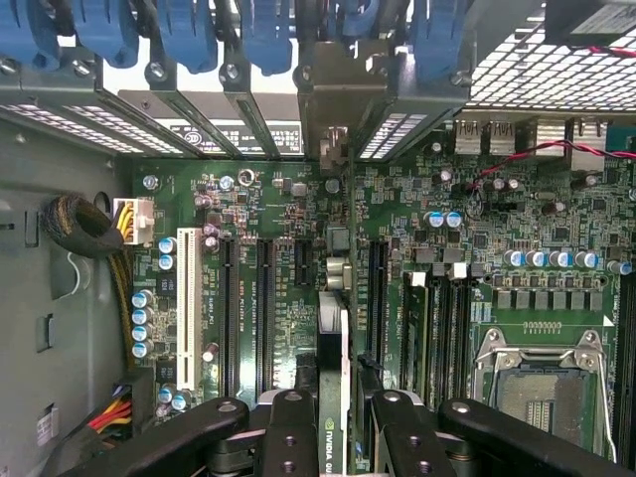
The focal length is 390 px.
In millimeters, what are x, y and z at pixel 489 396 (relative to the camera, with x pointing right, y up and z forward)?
(98, -87, 221)

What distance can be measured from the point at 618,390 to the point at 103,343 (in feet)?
0.942

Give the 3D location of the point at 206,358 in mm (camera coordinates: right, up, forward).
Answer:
(-60, -63, 213)

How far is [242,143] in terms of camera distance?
0.589ft

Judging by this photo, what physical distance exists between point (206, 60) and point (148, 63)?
0.018m

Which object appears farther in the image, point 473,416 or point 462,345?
point 462,345

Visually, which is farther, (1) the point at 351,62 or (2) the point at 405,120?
(2) the point at 405,120

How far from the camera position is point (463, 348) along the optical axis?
21.9cm

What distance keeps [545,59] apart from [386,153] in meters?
0.078

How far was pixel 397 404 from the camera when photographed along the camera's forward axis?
100 millimetres

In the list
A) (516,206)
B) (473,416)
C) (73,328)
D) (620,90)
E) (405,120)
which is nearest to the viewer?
(473,416)

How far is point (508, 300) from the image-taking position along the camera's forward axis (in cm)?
21.8

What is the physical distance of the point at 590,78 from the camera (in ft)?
0.462

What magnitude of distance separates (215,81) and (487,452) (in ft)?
0.383

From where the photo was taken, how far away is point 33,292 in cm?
15.2

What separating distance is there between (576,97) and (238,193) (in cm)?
16.6

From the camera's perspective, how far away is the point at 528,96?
16.3cm

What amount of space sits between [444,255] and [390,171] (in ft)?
0.182

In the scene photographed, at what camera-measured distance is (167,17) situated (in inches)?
3.60

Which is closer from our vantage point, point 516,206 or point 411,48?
point 411,48

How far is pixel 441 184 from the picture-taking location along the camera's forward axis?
217 mm

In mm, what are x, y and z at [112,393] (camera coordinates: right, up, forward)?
(-103, -76, 196)

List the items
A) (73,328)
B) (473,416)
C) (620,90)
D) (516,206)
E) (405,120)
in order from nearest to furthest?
(473,416)
(405,120)
(620,90)
(73,328)
(516,206)
